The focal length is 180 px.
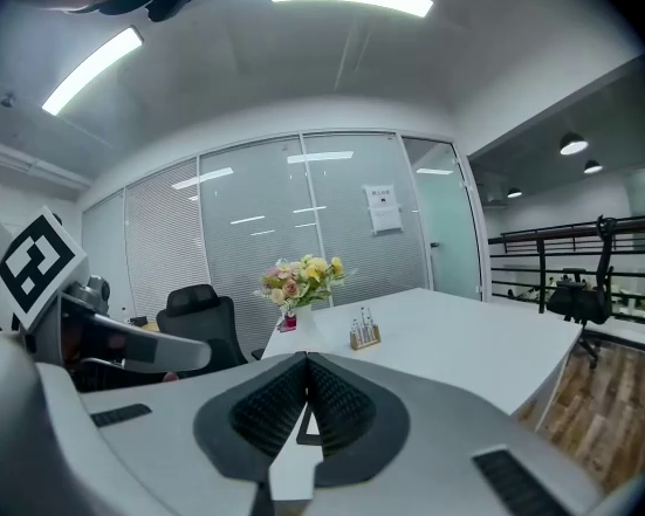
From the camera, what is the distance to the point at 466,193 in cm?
194.6

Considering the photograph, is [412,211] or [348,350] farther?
[412,211]

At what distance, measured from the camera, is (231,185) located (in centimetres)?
152.0

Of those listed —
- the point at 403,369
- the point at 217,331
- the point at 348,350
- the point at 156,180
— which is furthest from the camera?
the point at 156,180

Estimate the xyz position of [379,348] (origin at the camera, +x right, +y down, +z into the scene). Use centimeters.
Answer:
(19.2, 29.3, 52.6)

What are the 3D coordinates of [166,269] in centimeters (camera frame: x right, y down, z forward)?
(-156.6, 9.7, 139.9)

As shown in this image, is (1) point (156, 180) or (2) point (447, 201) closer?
(1) point (156, 180)

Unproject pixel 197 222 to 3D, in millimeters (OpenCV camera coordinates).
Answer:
(-1204, -358, 1462)

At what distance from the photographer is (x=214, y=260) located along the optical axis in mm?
1478

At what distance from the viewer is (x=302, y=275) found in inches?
17.76

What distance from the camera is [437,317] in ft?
2.12

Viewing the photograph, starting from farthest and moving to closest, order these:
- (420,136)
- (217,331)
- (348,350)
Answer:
(420,136) → (217,331) → (348,350)

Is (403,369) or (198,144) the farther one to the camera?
(198,144)

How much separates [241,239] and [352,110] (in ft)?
6.18

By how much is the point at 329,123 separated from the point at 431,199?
1456 mm

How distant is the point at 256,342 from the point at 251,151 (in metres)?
1.89

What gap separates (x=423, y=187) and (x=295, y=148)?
1518 mm

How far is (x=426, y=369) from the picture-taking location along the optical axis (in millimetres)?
366

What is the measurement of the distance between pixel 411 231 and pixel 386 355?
1.57m

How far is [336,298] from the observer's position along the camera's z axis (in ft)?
5.30

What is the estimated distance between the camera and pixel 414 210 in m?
1.76

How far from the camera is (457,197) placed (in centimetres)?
196.3

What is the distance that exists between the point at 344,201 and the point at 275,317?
1.27 m
